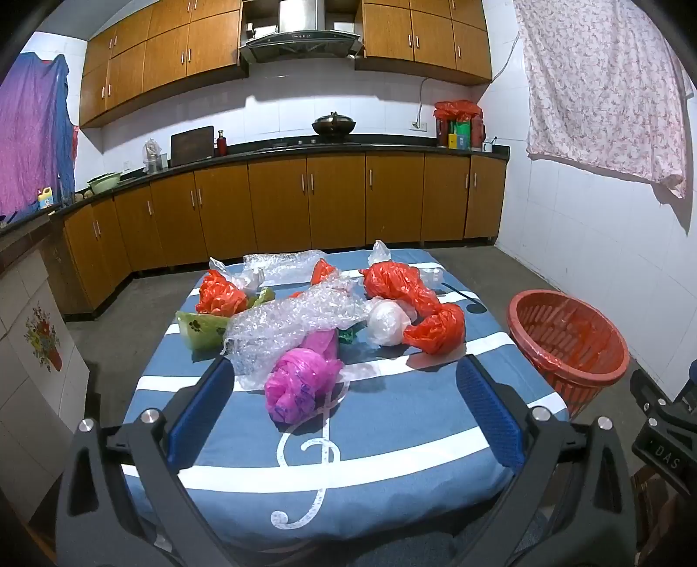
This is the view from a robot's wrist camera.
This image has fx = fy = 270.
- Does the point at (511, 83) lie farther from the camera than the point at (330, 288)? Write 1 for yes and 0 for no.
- 1
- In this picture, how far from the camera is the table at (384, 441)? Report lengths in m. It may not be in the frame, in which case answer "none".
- 0.23m
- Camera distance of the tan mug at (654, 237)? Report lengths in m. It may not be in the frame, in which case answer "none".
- none
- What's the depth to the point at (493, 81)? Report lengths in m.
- 1.51m
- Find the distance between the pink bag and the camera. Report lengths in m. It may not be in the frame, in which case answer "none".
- 0.24m
